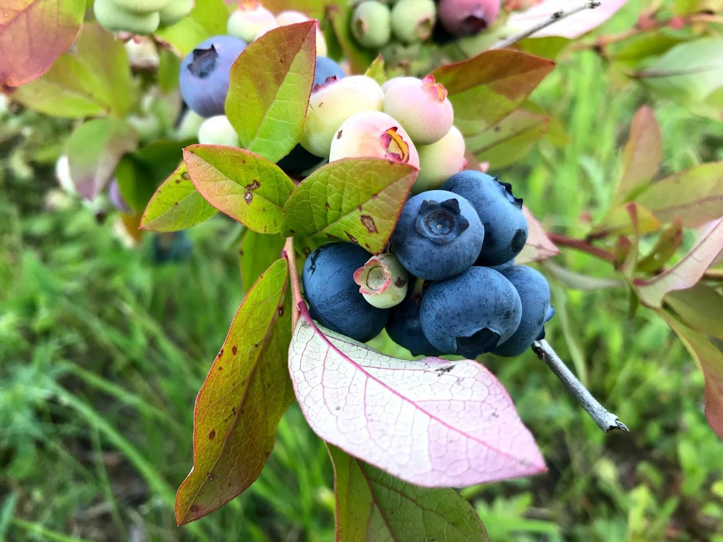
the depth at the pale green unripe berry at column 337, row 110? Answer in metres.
The depth is 0.117 m.
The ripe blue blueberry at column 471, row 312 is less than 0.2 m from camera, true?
yep
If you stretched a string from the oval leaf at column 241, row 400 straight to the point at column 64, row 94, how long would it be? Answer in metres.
Around 0.091 m.
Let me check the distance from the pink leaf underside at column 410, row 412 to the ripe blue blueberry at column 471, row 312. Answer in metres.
I'd say 0.018 m.
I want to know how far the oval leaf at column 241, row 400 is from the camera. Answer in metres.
Roughly 0.119 m.
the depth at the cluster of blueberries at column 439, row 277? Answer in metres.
About 0.108 m from the camera.
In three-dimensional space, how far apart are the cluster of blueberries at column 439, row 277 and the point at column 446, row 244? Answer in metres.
Roughly 0.006 m.
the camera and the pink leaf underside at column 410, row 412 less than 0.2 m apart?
yep
